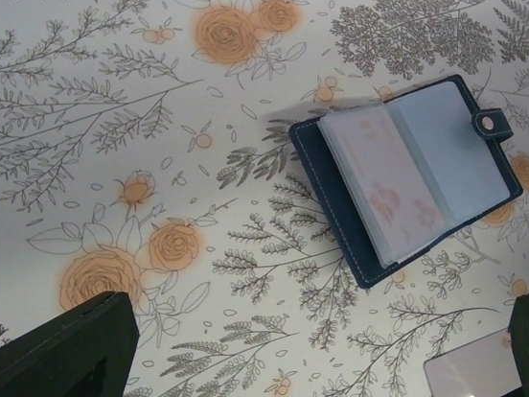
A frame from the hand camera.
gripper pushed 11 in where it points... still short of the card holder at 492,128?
no
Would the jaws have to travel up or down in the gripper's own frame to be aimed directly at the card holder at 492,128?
down
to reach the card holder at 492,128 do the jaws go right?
yes
